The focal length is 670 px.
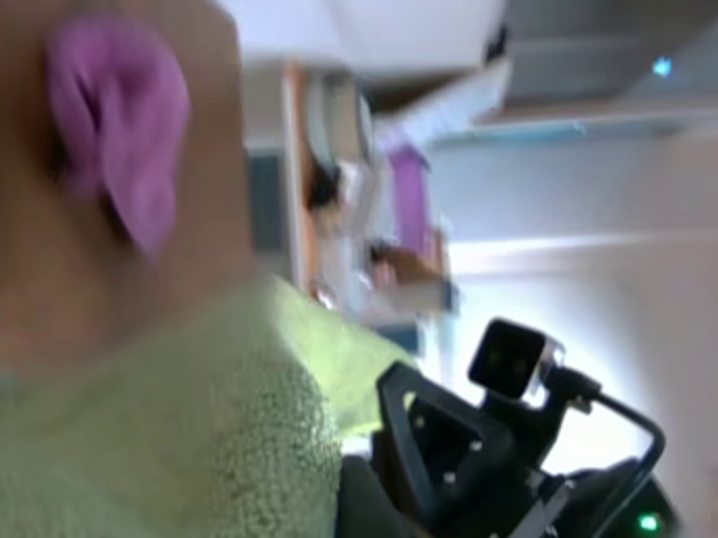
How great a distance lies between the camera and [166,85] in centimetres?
51.4

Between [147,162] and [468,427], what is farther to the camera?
[147,162]

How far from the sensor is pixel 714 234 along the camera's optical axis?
335.2 centimetres

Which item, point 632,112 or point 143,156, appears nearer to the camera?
point 143,156

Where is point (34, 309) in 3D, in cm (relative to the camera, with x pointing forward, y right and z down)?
(42.7, -21.3, 2.6)

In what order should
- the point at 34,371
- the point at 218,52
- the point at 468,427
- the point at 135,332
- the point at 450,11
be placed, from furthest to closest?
the point at 450,11
the point at 218,52
the point at 135,332
the point at 34,371
the point at 468,427

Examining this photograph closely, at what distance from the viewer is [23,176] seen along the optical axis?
0.418m

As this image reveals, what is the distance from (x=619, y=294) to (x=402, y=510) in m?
3.418

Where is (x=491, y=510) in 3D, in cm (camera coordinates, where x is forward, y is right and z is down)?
(33.1, 6.3, 11.6)

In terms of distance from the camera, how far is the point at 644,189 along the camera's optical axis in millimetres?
3367

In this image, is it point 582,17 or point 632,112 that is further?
point 632,112

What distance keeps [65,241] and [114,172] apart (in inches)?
2.55

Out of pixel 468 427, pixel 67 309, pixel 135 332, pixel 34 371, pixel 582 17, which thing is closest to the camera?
pixel 468 427

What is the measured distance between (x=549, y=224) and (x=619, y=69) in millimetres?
1439

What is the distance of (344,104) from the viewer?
1.349 metres

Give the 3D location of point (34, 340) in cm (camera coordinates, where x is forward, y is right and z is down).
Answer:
(42.6, -21.3, 4.7)

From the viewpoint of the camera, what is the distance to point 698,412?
3.494m

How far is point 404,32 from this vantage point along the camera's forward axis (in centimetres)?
113.6

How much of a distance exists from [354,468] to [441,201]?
342.2 cm

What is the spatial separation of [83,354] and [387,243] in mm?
1425

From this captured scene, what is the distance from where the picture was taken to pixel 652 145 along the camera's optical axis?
10.890 feet

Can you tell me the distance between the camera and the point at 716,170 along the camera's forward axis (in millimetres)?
3293

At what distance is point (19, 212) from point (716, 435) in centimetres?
376.4
